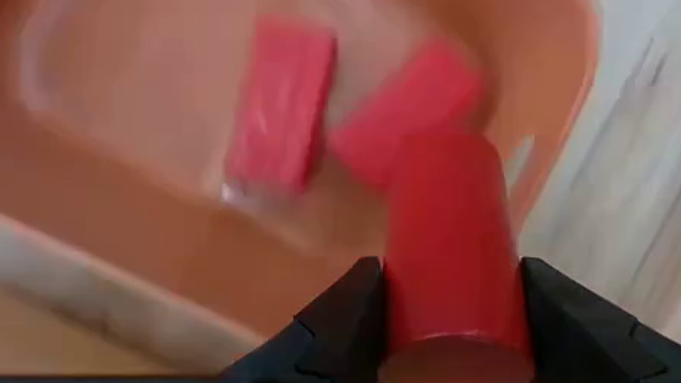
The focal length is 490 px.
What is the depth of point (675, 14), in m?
0.238
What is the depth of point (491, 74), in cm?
20.6
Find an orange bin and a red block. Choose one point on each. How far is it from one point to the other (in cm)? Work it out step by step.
Orange bin: at (87, 12), depth ≈ 19.5 cm
Red block: at (271, 153), depth ≈ 18.1 cm
Offset in the image plane ≈ 9.7 cm
Depth offset = 19.5 - 18.1 = 1.4 cm
Straight-line distance = sqrt(offset in the image plane^2 + depth offset^2) = sqrt(9.7^2 + 1.4^2) = 9.8 cm
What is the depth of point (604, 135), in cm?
23.6
